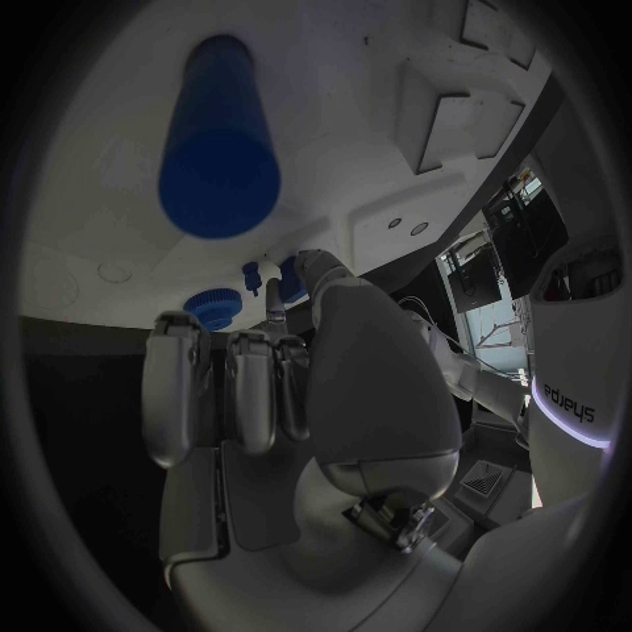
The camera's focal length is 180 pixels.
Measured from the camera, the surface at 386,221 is 13 centimeters away.
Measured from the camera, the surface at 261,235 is 11 centimeters away.
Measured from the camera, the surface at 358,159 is 8 centimeters away.
